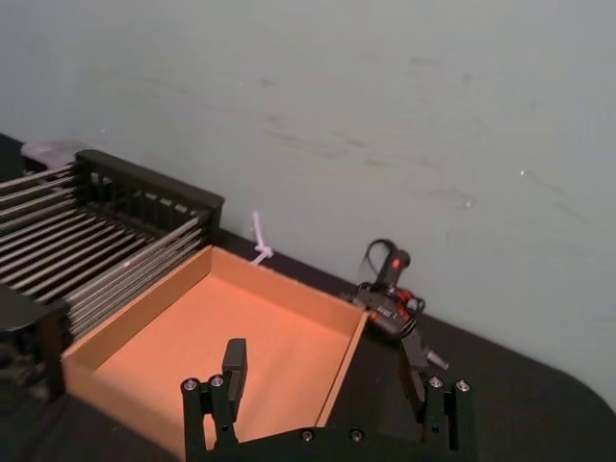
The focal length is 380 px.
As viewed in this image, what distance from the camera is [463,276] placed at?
0.464 metres

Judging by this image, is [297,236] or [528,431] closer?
[528,431]

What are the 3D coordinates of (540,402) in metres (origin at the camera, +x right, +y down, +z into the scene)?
(0.243, 0.176, 0.397)

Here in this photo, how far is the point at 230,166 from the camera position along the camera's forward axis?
53.4 centimetres

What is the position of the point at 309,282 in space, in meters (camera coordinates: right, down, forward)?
(-0.001, 0.060, 0.497)

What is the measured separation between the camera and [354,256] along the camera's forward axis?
20.03 inches

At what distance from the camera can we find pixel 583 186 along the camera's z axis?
1.252 feet

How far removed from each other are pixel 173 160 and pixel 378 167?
1.028ft

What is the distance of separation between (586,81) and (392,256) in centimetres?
25.8

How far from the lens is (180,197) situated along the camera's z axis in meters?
0.448

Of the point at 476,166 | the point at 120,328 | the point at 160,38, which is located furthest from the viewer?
the point at 160,38

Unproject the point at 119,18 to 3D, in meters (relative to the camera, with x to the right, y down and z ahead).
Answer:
(-0.264, -0.302, 0.519)

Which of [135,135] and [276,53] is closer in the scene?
[276,53]

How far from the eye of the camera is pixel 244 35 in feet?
1.495

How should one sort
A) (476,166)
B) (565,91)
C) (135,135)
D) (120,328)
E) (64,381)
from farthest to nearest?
1. (135,135)
2. (476,166)
3. (565,91)
4. (120,328)
5. (64,381)

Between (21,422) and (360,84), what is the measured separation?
0.434m

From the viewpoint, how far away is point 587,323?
0.432m

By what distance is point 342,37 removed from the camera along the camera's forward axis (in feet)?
1.358

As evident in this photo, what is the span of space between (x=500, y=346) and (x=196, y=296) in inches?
14.51

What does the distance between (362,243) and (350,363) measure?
165mm

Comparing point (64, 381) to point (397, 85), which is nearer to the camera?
point (64, 381)

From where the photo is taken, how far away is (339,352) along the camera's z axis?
399 millimetres

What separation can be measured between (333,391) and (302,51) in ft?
1.196
